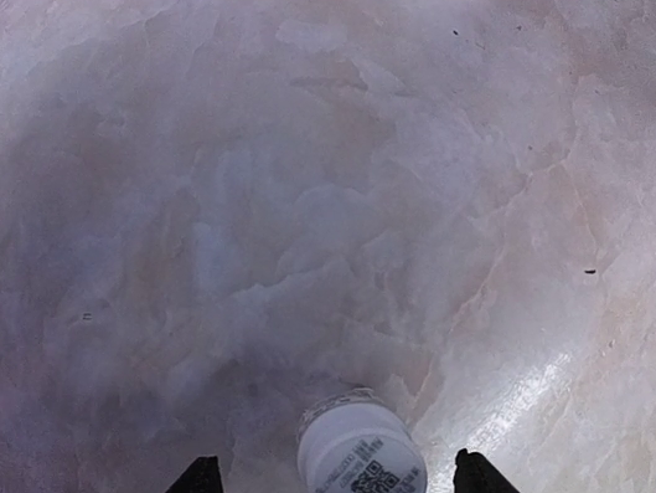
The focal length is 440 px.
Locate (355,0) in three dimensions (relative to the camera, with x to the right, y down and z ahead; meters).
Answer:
(0.010, -0.095, 0.152)

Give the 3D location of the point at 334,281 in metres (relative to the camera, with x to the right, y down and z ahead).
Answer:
(0.002, 0.011, 0.136)

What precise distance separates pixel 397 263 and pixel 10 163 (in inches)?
6.05

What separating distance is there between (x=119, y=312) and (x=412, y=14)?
15.2 centimetres

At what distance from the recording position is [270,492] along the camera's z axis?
12.6 centimetres

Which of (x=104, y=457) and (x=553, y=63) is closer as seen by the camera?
(x=104, y=457)

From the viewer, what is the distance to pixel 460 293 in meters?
0.14

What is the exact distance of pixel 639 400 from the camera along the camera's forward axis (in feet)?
0.43

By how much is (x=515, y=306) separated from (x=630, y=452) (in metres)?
0.08

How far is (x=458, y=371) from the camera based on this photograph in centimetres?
13.3

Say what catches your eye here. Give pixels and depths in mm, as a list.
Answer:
- white cap (361,479): 81 mm

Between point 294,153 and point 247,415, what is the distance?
0.09 metres

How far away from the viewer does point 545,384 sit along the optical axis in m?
0.13

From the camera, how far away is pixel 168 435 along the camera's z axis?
0.13 meters

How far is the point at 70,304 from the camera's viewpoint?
13.4 cm

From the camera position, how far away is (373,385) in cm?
13.2
